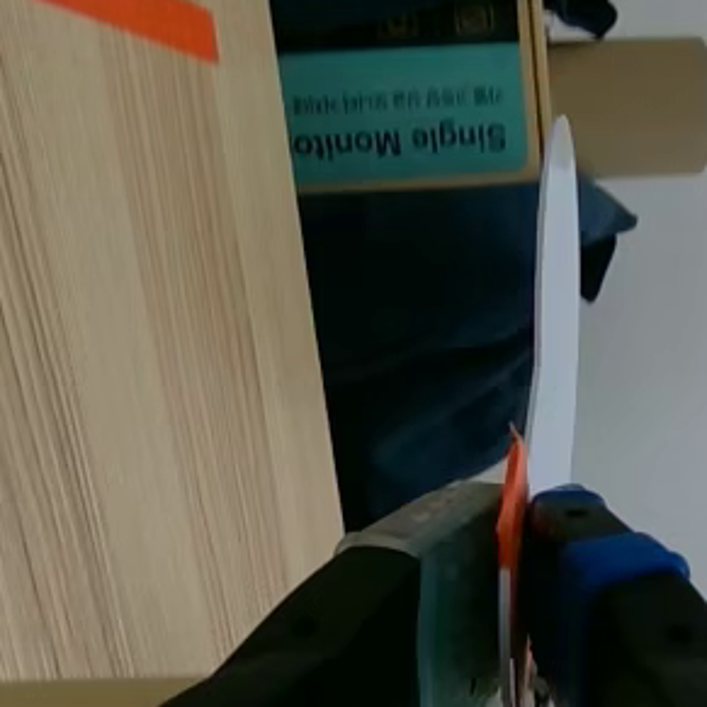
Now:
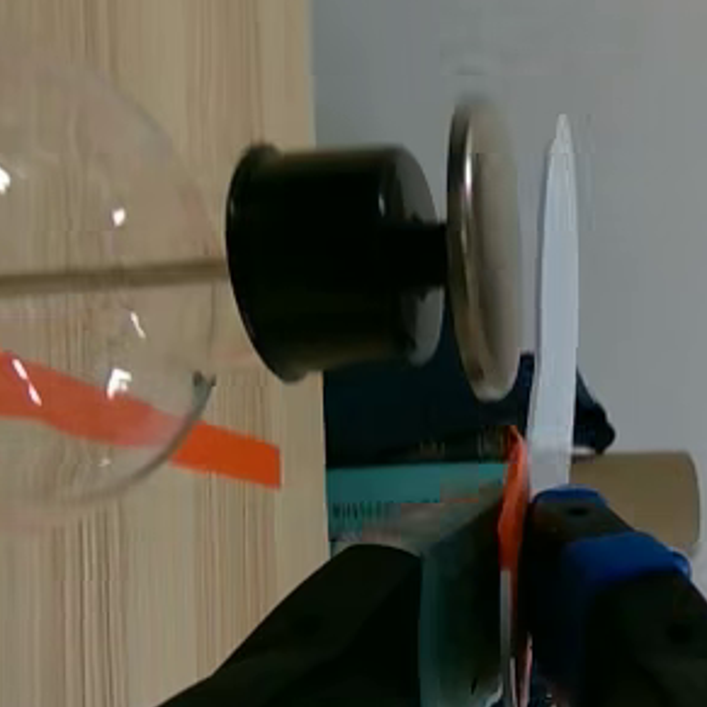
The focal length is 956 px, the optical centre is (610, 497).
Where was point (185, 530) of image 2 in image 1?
[100, 102]
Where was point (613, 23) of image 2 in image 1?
out of view
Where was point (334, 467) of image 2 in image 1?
[289, 52]
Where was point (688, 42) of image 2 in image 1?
out of view
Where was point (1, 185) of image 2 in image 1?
out of view
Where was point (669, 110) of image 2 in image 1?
out of view
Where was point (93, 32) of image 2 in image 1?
out of view
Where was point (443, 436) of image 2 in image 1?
[415, 10]
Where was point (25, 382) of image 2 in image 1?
out of view
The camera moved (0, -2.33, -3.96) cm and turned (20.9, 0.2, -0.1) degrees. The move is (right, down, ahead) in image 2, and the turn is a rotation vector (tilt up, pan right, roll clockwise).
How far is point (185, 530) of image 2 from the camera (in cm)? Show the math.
Same point in image 1: (100, 102)
Lens distortion: too large to triangulate
Depth by eye ≈ 35.3 cm
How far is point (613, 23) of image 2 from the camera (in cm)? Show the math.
Same point in image 1: out of view, so can't triangulate
Depth by eye ≈ 84.1 cm
